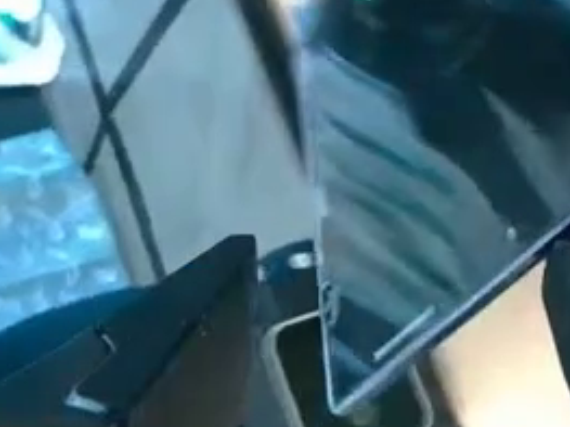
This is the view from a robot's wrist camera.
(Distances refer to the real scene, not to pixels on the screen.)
Q: The point at 185,298 from the point at 154,306, distance?
A: 0.4 centimetres
Q: Is it the point at 460,356 or the point at 154,306 that's closer to the camera?
A: the point at 154,306
Q: I want the one farther from the camera, the point at 566,302 or the point at 239,20.
A: the point at 239,20
Q: Depth estimate for the point at 185,298, please.
A: 8.5 centimetres
Q: In three-dimensional space, how far apart are the point at 460,356 and the point at 239,20?
A: 14.6 centimetres
